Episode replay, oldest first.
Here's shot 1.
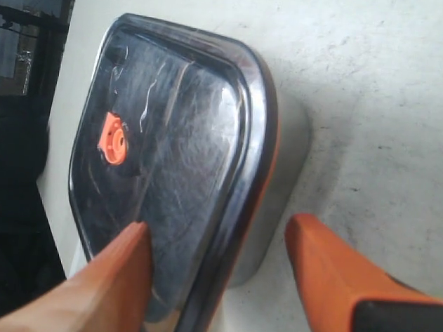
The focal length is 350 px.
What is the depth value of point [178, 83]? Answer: 6.7 inches
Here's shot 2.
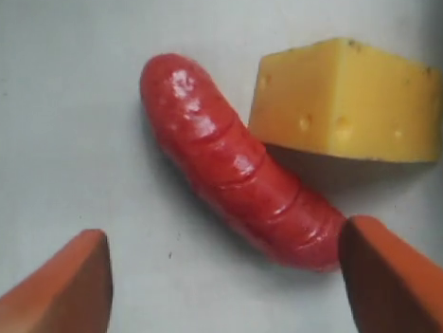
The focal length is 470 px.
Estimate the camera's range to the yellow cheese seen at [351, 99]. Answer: 5.4 inches
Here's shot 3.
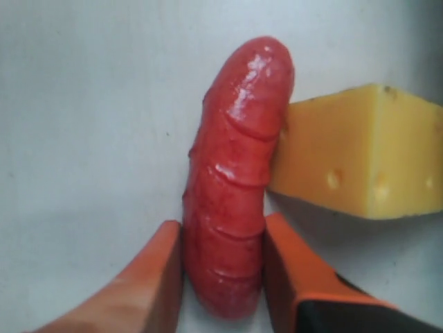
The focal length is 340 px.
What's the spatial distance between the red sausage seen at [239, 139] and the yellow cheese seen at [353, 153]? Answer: 1.3 inches
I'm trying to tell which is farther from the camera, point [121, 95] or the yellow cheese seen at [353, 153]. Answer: Point [121, 95]
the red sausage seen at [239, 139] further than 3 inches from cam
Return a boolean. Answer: True
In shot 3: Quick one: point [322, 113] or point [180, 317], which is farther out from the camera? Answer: Point [322, 113]
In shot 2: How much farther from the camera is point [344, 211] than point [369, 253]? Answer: 3.0 inches
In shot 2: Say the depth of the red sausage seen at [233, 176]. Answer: 5.9 inches
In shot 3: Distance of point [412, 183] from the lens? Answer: 3.8 inches
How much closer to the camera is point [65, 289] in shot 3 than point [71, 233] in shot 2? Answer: 1.6 inches
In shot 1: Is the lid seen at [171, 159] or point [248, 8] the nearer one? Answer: The lid seen at [171, 159]
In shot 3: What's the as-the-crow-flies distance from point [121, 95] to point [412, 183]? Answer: 4.1 inches
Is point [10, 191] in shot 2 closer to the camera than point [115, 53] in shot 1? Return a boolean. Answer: True
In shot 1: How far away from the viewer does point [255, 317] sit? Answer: 8.1 inches
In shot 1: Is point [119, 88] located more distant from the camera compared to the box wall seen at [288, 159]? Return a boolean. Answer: True
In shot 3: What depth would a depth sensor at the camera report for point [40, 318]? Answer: 5.1 inches
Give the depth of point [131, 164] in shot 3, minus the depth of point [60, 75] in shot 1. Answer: -22.4 inches
